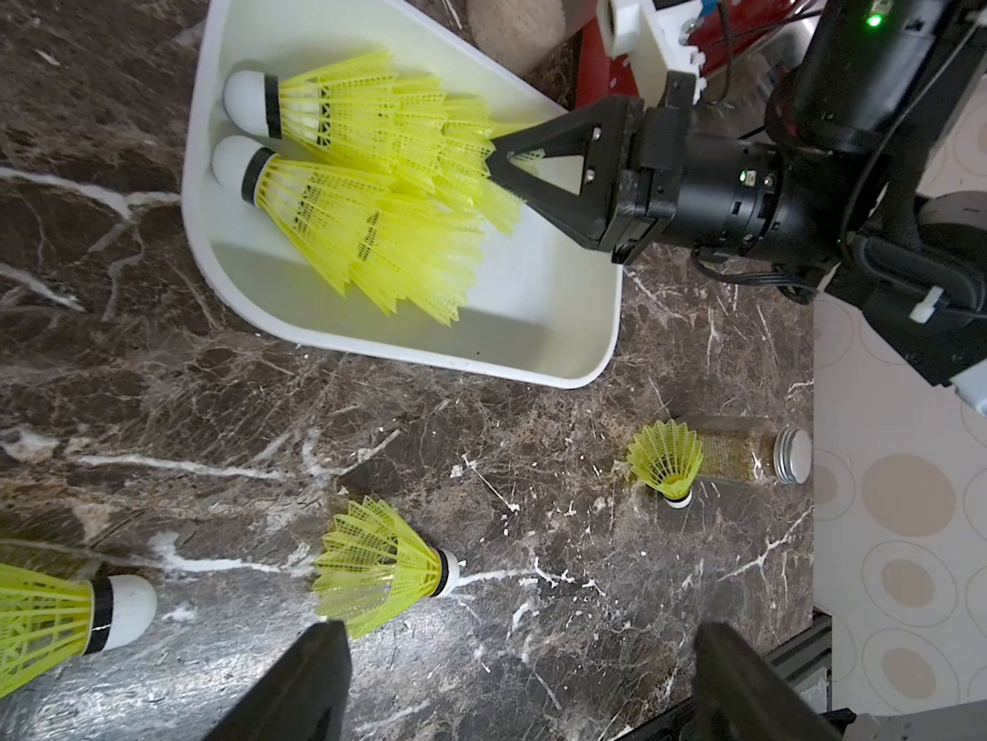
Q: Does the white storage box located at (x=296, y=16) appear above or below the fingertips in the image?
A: above
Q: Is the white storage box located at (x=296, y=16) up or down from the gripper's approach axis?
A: up
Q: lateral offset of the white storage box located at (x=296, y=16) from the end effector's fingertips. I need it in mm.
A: left 103 mm
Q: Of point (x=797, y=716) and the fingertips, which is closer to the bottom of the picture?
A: point (x=797, y=716)
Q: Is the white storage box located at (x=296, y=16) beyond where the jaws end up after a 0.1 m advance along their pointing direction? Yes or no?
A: yes
